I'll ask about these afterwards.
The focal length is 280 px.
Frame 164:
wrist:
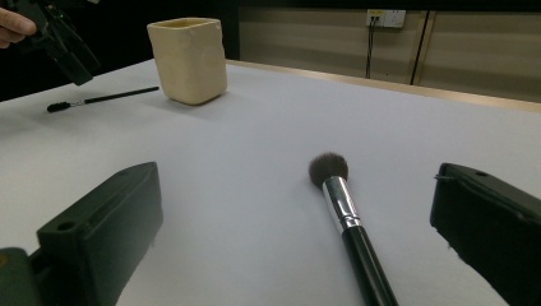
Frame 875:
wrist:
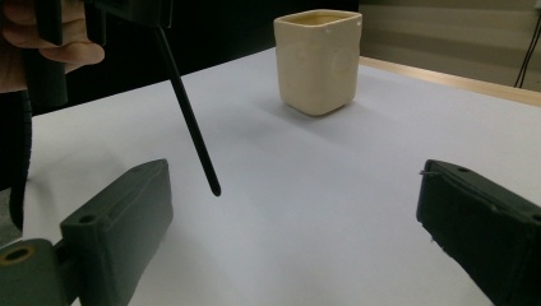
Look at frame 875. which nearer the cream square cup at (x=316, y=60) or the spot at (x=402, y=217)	spot at (x=402, y=217)
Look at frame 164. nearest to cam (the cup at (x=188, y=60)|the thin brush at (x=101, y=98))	cup
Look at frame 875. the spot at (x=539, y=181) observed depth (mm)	222
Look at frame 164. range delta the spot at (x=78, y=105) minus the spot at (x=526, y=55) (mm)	-700
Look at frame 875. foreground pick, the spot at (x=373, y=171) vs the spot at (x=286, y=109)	spot at (x=373, y=171)
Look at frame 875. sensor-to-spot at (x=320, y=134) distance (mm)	313
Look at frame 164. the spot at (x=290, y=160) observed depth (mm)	282
